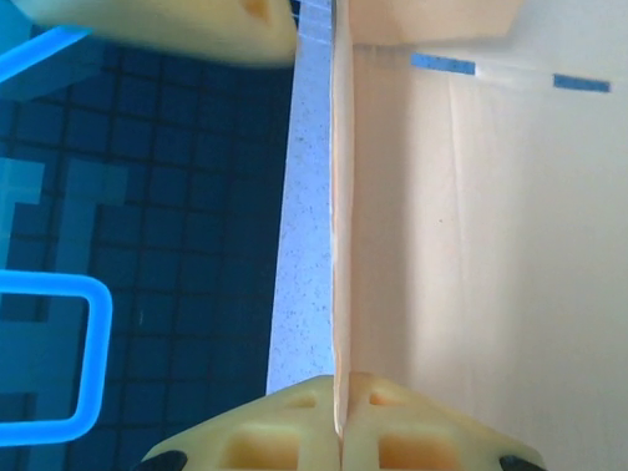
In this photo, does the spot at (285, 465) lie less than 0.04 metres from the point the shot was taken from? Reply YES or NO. NO
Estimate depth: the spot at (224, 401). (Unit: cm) 45 centimetres
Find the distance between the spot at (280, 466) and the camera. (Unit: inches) 3 inches
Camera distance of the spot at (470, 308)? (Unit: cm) 12 centimetres
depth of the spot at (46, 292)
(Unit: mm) 399 millimetres
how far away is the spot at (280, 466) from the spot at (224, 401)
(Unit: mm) 398 millimetres
